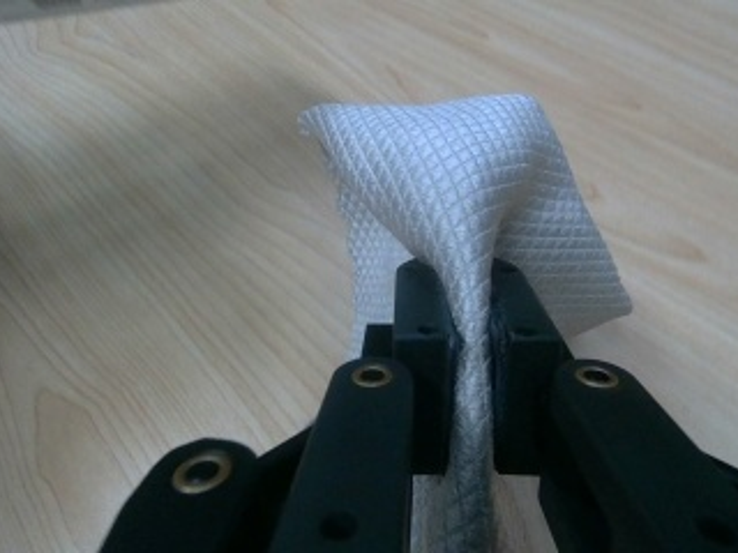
In camera coordinates, the point at [400, 282] has a depth of 9.5 cm.
Relative to the camera, the point at [676, 171] sits at a depth of 21.7 cm.
The point at [190, 127] has a depth from the camera of 27.6 cm.
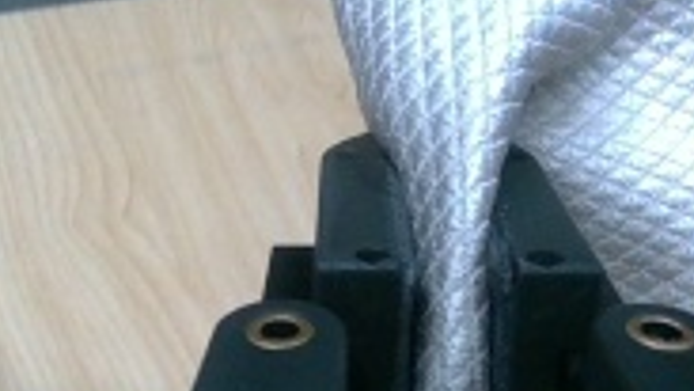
In camera coordinates, the point at [456, 316] has a depth of 8.5 cm.
Relative to the camera, the point at [589, 39] sits at a depth of 11.0 cm.
The point at [286, 66] has a depth from the camera of 53.3 cm.
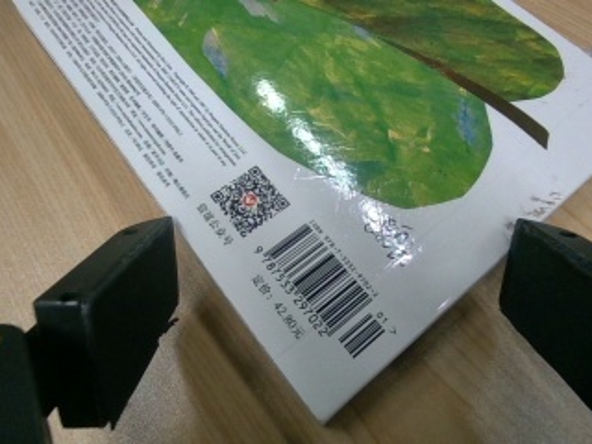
In camera coordinates, the point at [58, 58] has a depth of 13.4 cm.
Relative to the camera, the point at [441, 343] sits at a depth of 10.1 cm.
The point at [530, 217] has a depth from the camera of 9.8 cm.
